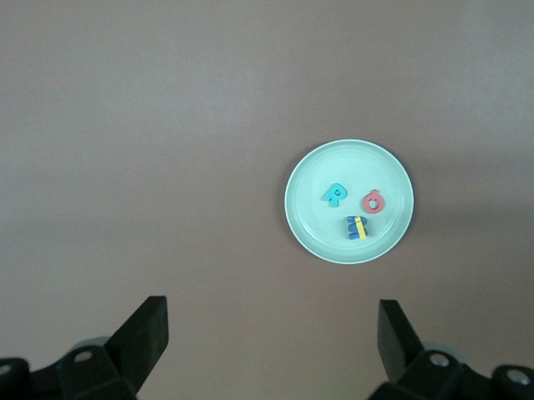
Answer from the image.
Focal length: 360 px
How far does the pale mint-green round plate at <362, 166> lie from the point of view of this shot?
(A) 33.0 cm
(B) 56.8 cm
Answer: B
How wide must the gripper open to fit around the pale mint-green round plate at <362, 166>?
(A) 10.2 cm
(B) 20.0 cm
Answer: B
